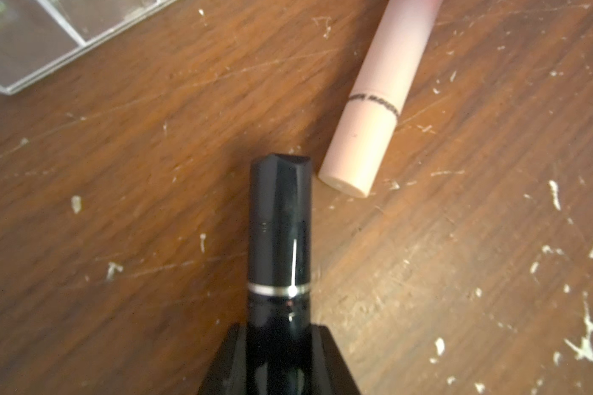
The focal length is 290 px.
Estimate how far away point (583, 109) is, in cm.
14.0
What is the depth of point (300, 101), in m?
0.114
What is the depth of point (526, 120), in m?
0.133
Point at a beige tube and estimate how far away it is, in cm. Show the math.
Position in the image: (378, 96)
Edges: (365, 57), (414, 75)
Size in pixels = √((414 - 365)² + (75 - 57)²) = 52 px
Real size ≈ 1.9 cm
Depth = focal length · real size / size in pixels = 290 · 1.9 / 52 = 10.6 cm
